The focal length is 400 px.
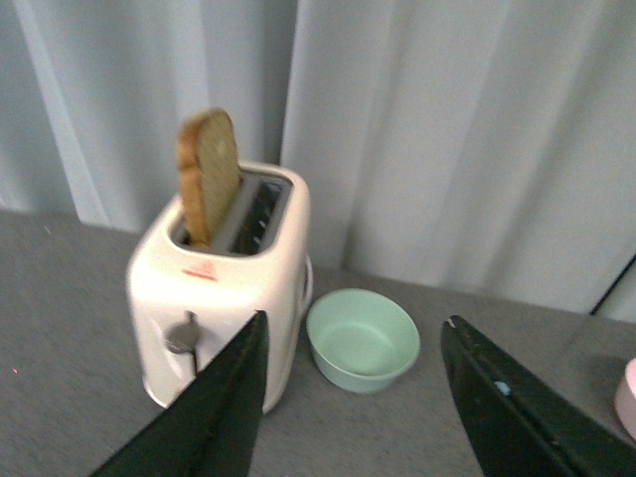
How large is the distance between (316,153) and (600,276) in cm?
41.2

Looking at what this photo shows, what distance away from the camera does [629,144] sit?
42.6 cm

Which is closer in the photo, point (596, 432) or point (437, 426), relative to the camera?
point (596, 432)

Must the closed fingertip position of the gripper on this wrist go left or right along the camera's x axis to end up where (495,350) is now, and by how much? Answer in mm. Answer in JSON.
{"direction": "right", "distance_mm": 28}

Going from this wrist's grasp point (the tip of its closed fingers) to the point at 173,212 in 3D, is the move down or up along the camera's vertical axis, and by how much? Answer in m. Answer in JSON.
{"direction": "up", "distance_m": 0.050}

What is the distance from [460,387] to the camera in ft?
0.29

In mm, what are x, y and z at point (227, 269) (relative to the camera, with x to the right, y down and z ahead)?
(-68, 19, 297)

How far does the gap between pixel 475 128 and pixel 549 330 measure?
0.30 metres

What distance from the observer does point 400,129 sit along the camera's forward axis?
0.45 metres

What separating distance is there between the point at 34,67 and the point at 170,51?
0.18 metres

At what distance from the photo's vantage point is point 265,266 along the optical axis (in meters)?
0.31

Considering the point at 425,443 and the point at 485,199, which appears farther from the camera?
the point at 485,199

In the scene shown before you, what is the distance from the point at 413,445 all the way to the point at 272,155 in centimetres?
35.5

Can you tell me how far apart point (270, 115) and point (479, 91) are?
9.00 inches

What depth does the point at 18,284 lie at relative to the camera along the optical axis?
0.48 meters

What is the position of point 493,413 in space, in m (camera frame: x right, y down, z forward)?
(0.034, 0.033, 0.076)

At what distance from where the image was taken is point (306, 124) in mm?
441

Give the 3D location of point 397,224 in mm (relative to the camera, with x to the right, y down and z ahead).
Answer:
(105, -26, 520)

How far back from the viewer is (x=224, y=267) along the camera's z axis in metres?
0.30

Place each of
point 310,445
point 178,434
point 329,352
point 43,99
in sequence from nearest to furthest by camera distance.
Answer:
point 178,434
point 310,445
point 329,352
point 43,99

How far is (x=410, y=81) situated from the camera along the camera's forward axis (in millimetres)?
418

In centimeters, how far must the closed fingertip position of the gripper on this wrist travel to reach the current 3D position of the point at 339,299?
36.4

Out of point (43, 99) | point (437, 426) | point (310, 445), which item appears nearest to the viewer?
point (310, 445)

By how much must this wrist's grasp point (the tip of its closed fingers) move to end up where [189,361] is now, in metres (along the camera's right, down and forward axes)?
(-0.109, 0.070, 0.207)

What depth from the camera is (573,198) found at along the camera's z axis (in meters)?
0.47

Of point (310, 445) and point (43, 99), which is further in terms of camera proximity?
point (43, 99)

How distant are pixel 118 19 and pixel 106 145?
0.488ft
